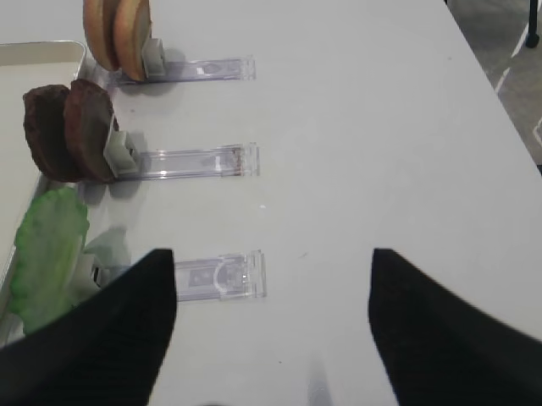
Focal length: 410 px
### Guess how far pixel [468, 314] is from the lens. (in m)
0.083 m

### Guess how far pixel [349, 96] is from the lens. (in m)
0.455 m

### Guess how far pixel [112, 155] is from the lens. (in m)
0.342 m

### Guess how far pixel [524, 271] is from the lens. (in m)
0.331 m

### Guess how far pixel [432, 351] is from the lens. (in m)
0.082 m

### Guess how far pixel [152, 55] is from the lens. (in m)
0.437 m

